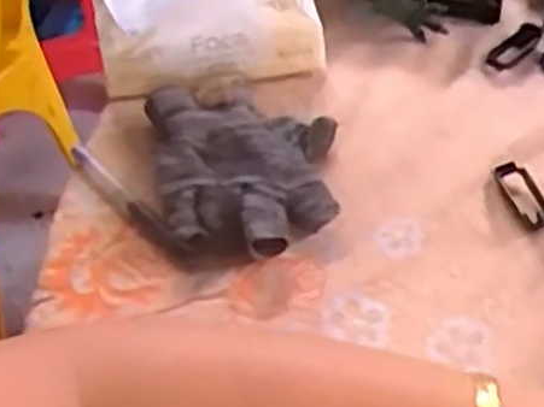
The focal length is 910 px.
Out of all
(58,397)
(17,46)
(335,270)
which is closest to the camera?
(58,397)

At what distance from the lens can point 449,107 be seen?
0.56m

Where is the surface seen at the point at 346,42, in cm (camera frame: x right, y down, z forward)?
(5.1, -11.0, 62.1)

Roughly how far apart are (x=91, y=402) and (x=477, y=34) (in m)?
0.42

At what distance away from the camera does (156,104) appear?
0.53 m

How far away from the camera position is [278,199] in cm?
48.0

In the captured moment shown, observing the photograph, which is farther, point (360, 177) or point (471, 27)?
point (471, 27)

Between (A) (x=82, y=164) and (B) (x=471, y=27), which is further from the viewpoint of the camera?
(B) (x=471, y=27)

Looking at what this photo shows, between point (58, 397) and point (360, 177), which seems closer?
point (58, 397)

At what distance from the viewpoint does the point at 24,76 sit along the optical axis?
1247mm

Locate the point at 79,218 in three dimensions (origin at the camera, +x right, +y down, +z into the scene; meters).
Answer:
(-0.105, 0.008, 0.501)

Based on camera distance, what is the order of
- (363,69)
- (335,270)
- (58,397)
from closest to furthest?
(58,397)
(335,270)
(363,69)

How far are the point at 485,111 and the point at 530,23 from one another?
97 millimetres

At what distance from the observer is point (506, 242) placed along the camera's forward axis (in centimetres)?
47.6

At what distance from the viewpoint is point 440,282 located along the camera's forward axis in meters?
0.46

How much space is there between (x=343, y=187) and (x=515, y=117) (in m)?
0.13

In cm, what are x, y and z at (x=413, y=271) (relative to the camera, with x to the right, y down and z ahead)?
(7.3, 3.5, 46.7)

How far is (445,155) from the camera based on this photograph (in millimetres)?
528

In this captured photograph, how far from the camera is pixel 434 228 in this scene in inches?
19.13

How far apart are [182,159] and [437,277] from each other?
0.492 feet

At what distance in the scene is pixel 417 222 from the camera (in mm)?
489

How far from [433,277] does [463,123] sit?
0.412 feet

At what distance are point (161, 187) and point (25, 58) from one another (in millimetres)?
837
